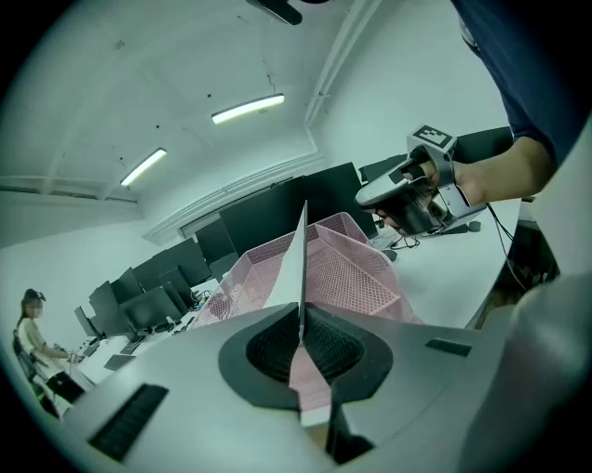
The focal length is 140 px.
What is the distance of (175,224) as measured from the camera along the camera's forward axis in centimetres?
285.4

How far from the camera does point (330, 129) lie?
2516mm

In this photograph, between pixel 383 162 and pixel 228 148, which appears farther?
pixel 228 148

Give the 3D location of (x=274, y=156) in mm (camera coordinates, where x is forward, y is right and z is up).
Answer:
(2933, -502, 1833)

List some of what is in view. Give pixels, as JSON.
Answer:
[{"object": "notebook", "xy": [299, 258]}]

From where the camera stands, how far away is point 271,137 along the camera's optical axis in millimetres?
2804

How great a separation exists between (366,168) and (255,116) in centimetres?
300.4

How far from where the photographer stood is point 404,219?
192 mm

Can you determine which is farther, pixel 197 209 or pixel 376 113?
pixel 197 209

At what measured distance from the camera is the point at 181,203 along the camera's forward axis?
108.13 inches

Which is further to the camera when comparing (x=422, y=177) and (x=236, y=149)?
(x=236, y=149)

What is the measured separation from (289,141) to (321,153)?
0.819 meters

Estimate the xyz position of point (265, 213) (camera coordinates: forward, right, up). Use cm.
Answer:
(46.2, -10.2, 7.8)

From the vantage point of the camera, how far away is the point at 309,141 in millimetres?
3000

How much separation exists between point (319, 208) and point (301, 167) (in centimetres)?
312.0

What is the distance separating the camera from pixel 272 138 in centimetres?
282.1

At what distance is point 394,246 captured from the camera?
58.3 centimetres

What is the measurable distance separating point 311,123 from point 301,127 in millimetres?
287
